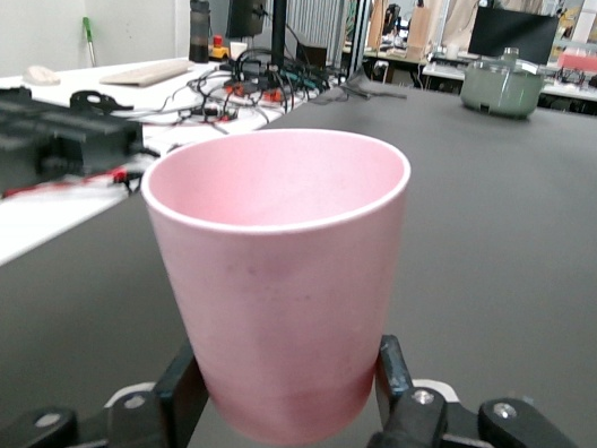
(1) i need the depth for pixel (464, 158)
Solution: 84.7cm
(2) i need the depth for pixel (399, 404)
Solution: 11.2cm
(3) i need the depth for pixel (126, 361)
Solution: 30.7cm
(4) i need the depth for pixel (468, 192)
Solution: 67.4cm
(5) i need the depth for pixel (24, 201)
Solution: 51.5cm
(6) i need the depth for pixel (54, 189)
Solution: 55.3cm
